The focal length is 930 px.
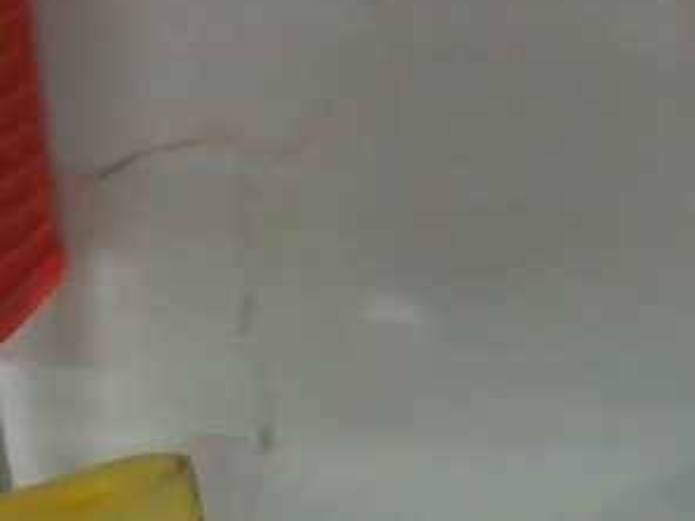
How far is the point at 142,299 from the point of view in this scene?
0.334 ft

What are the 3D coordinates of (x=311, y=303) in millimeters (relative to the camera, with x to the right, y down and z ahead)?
(-3, 4, 98)

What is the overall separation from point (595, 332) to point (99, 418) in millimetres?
56

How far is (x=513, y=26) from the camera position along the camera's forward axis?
8.2 cm

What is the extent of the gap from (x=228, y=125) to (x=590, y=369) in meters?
0.045

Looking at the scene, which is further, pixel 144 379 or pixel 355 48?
pixel 144 379

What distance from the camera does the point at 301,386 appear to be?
103mm

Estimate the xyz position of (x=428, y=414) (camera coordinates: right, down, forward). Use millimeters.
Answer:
(9, 17, 102)

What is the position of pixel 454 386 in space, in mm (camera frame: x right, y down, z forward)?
(12, 13, 100)

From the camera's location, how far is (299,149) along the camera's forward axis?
0.091m

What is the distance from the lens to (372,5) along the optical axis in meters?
0.083

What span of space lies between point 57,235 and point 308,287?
26 mm

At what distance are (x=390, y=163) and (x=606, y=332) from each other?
0.093ft

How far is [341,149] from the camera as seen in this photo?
90 mm

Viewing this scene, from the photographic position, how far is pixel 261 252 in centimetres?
9.7

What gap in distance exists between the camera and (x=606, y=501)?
10.3 centimetres

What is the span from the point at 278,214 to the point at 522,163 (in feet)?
0.082

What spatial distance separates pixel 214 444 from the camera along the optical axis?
10.9cm
